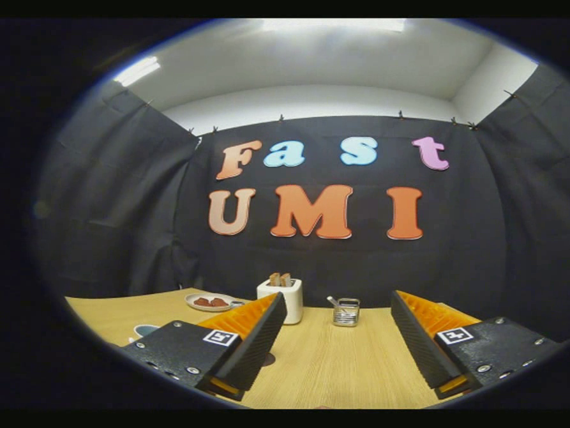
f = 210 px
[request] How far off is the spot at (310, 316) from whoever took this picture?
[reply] 664 millimetres.
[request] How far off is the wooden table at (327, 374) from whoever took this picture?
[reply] 300 millimetres.
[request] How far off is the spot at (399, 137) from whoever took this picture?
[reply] 861 millimetres.
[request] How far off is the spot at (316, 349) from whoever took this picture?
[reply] 423 millimetres.
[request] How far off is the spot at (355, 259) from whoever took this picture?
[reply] 781 millimetres.
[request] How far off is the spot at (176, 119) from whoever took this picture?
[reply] 1803 millimetres.
